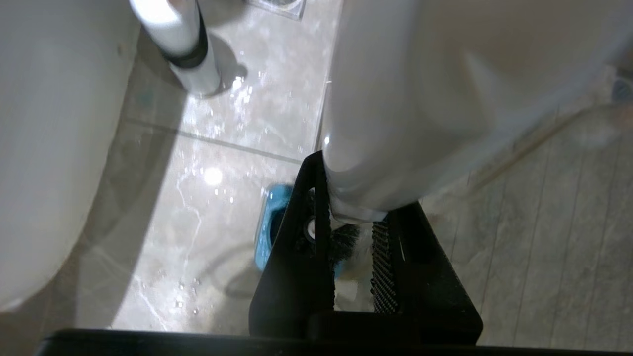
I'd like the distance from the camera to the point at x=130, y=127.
49.4 centimeters
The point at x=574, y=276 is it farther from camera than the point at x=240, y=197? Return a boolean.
True
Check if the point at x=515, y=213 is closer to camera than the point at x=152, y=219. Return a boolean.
False
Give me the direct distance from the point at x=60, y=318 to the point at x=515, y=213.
78.2 centimeters
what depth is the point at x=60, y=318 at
45.8 centimeters
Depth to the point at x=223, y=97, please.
52.6 centimeters
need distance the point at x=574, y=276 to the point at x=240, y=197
66.5 centimeters
